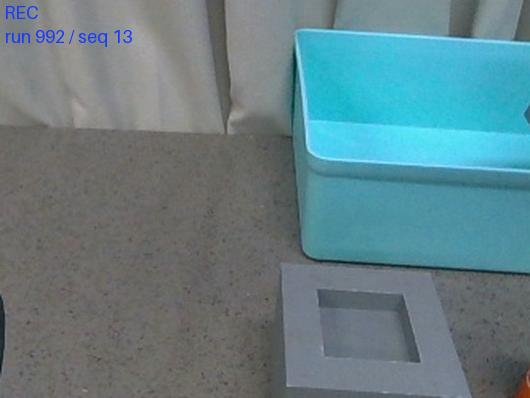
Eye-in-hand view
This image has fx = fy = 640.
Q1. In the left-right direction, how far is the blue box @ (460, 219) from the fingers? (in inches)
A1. Right by 7.0 in.

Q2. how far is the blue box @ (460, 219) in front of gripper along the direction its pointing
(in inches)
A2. Around 12.1 in.

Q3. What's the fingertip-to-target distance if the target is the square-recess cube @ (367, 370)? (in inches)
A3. Around 9.7 in.

